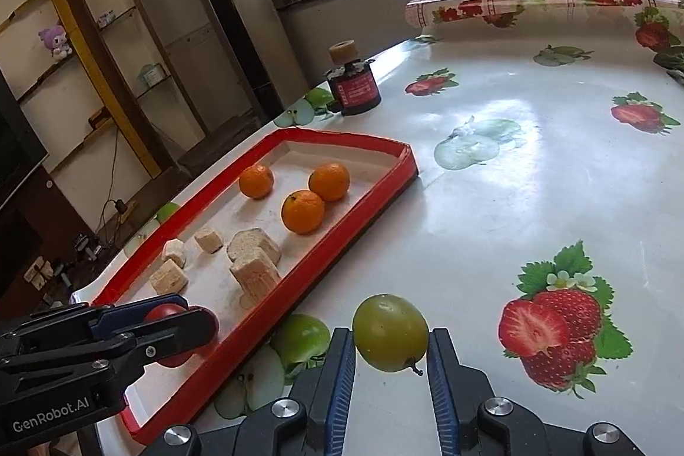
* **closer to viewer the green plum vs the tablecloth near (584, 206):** The green plum
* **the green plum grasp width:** 2.6cm
